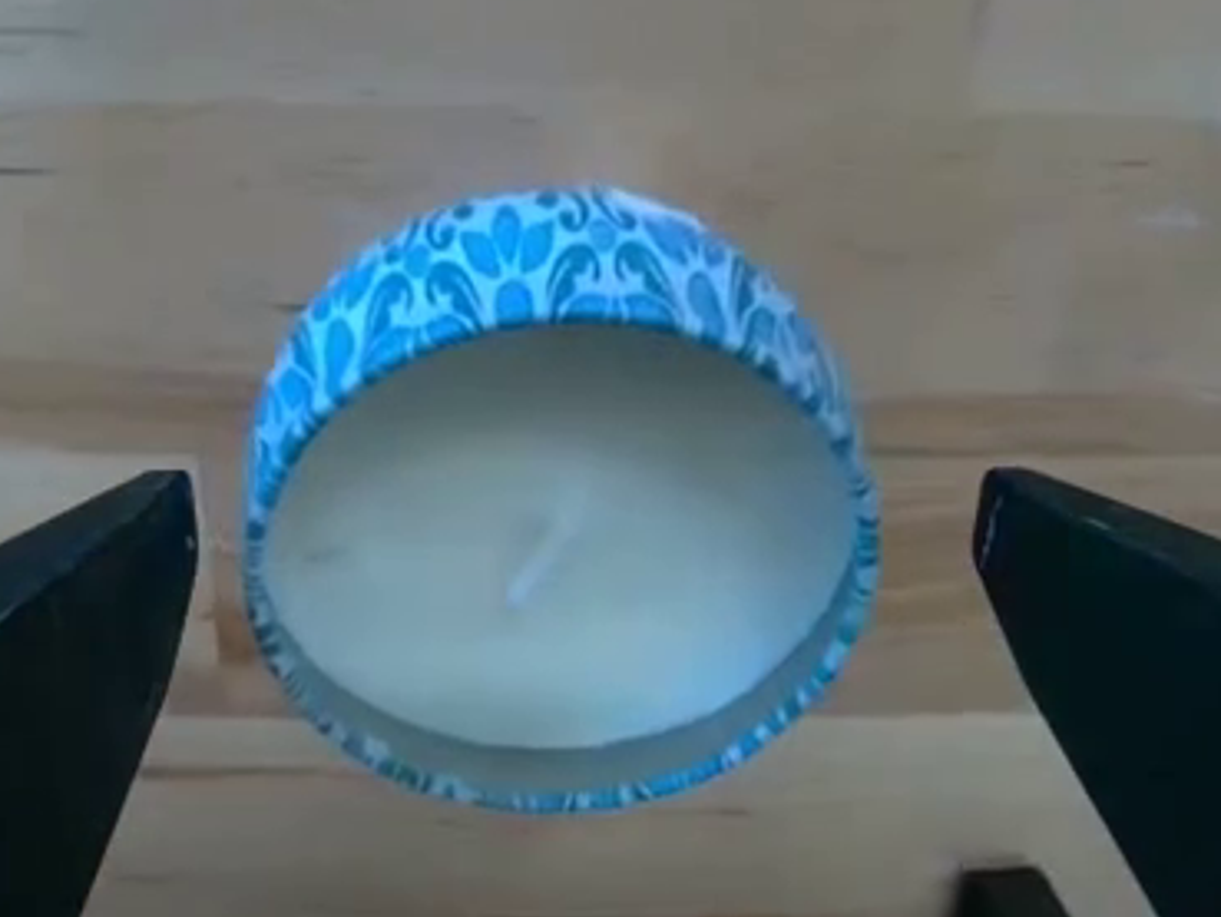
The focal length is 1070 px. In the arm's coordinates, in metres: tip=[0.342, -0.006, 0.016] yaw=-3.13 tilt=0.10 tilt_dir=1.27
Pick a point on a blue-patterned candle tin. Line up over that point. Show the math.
Blue-patterned candle tin: at (557, 256)
Spot straight below the gripper: (610, 505)
Offset right in the image ≈ -0.006 m
Offset up in the image ≈ 0.028 m
Image right, in the arm's axes = (cos(yaw), sin(yaw)) = (cos(-3.13), sin(-3.13)) = (-1.000, -0.012)
Image up, in the arm's axes = (-sin(yaw), cos(yaw)) = (0.012, -1.000)
Move = offset right × image right + offset up × image up = -0.006 × (-1.000, -0.012) + 0.028 × (0.012, -1.000) = (0.006, -0.028) m
New position = tip + move = (0.342, -0.006) + (0.006, -0.028) = (0.348, -0.034) m
Length of the move = √(0.006² + (-0.028)²) = 0.029 m
Lined up before the move (within 0.02 m)? 0.029 ≥ 0.02, so no
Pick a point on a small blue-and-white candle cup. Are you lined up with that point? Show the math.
Small blue-and-white candle cup: at (564, 491)
Spot straight below the gripper: (610, 505)
Offset right in the image ≈ -0.005 m
Offset up in the image ≈ 0.002 m
Image right, in the arm's axes = (cos(yaw), sin(yaw)) = (cos(-3.13), sin(-3.13)) = (-1.000, -0.012)
Image up, in the arm's axes = (-sin(yaw), cos(yaw)) = (0.012, -1.000)
Move = offset right × image right + offset up × image up = -0.005 × (-1.000, -0.012) + 0.002 × (0.012, -1.000) = (0.005, -0.002) m
New position = tip + move = (0.342, -0.006) + (0.005, -0.002) = (0.347, -0.008) m
Length of the move = √(0.005² + (-0.002)²) = 0.005 m
Lined up (within 0.02 m)? 0.005 < 0.02, so yes
